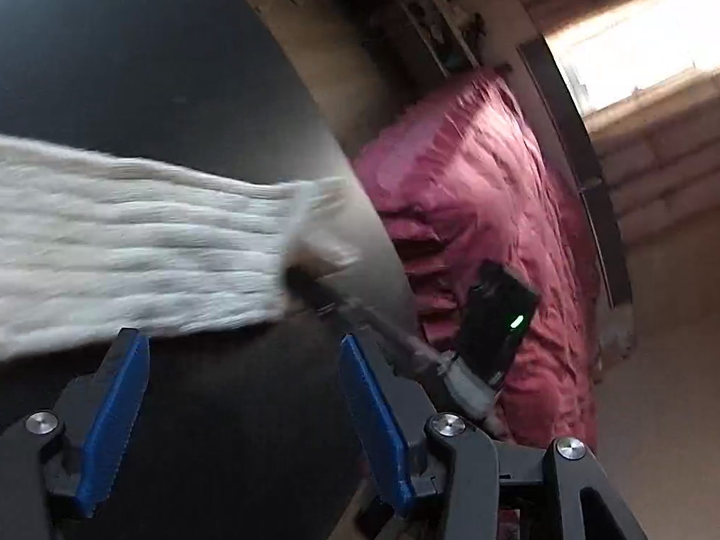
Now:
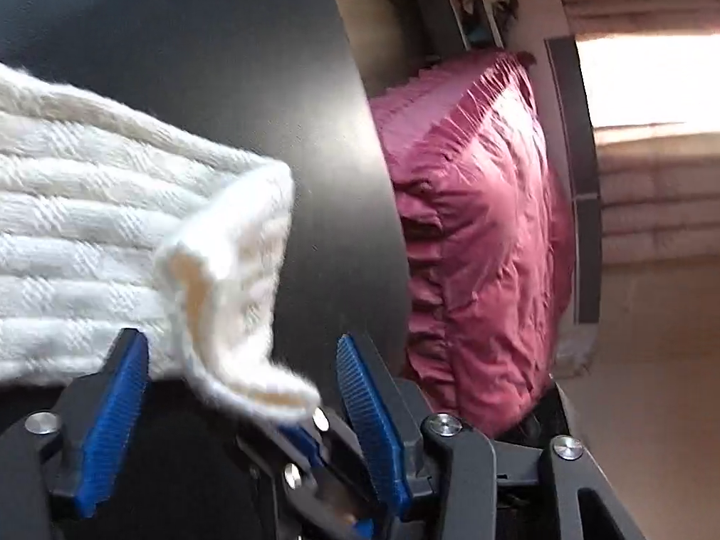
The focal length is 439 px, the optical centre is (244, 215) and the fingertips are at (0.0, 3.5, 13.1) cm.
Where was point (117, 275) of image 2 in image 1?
[186, 265]
